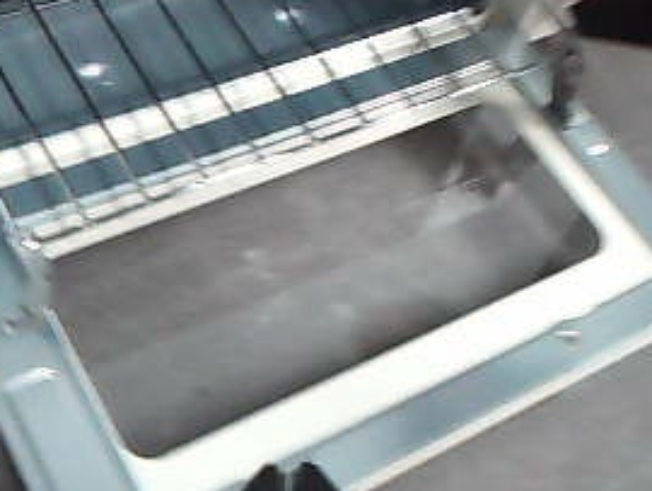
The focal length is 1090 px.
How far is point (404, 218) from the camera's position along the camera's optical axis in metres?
0.50

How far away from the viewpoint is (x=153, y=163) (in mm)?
436

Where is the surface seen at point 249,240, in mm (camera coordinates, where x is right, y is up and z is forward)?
(-33, 2, 474)

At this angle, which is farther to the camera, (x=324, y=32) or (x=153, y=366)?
(x=324, y=32)

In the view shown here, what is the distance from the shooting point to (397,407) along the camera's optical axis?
399mm

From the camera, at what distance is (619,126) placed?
566 millimetres

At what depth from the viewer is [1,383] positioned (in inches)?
14.49

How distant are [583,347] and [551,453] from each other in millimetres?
50

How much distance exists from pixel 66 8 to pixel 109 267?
0.13m

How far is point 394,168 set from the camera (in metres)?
0.52

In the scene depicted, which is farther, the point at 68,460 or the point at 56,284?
the point at 56,284

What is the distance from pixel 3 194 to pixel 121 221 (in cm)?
4.5

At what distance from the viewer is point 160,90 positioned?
48.4 centimetres

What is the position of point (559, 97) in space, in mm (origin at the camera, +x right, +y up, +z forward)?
(114, 72, 539)

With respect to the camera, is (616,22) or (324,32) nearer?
(616,22)

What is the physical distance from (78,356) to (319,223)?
0.408ft

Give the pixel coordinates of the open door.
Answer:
(346, 373)

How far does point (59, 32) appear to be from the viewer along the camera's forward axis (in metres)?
0.49
